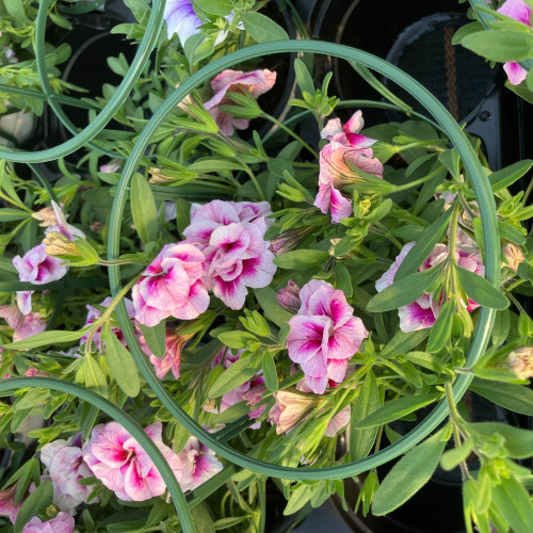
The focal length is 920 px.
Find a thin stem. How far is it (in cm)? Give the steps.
Position in the image: (290, 133)
Opposite edges: (263, 112), (318, 156)
Apparent size = sqrt((318 - 263)^2 + (156 - 112)^2) = 70 px
Real size ≈ 3.0 cm
Distance from the camera = focal length * real size / apparent size = 920 * 3.0 / 70 = 39.4 cm
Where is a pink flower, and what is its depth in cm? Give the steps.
Position in the image: (324, 335)
Opposite edges: (321, 393), (324, 281)
Apparent size = sqrt((324 - 321)^2 + (393 - 281)^2) = 112 px
Real size ≈ 4.2 cm
Distance from the camera = focal length * real size / apparent size = 920 * 4.2 / 112 = 34.5 cm
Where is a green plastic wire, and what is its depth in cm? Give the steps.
Position in the image: (485, 226)
Opposite edges: (312, 479), (316, 44)
Apparent size = sqrt((316 - 312)^2 + (479 - 44)^2) = 435 px
Real size ≈ 14.6 cm
Distance from the camera = focal length * real size / apparent size = 920 * 14.6 / 435 = 30.9 cm
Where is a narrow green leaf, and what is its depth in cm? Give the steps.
Position in the image: (359, 414)
Opposite edges: (357, 459), (371, 371)
Apparent size = sqrt((371 - 357)^2 + (459 - 371)^2) = 89 px
Real size ≈ 3.4 cm
Distance from the camera = focal length * real size / apparent size = 920 * 3.4 / 89 = 35.1 cm
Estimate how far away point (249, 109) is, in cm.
41.0
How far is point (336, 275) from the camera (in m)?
0.359
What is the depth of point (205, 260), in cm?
37.7
